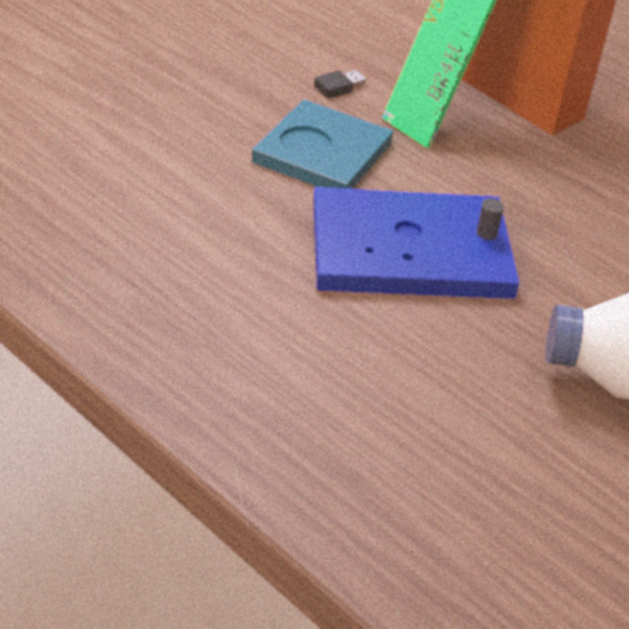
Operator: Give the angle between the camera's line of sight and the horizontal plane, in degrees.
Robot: Around 42 deg
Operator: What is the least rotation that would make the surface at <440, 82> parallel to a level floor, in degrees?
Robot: Around 67 deg
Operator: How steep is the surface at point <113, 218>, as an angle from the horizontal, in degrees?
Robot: Around 0 deg
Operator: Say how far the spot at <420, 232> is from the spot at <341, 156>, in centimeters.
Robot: Around 8.1 cm
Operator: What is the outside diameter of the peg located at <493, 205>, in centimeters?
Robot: Around 1.3 cm
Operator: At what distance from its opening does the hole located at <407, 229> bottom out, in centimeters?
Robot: Around 0.4 cm
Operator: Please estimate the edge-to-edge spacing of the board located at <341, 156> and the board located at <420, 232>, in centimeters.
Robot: Around 0.7 cm
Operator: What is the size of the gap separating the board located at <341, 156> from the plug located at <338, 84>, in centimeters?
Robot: Around 2.2 cm
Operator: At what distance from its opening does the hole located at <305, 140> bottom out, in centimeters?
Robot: Around 0.4 cm
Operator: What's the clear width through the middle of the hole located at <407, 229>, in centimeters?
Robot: Around 1.6 cm
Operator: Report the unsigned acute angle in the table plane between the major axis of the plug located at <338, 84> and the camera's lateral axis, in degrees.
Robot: Around 33 deg
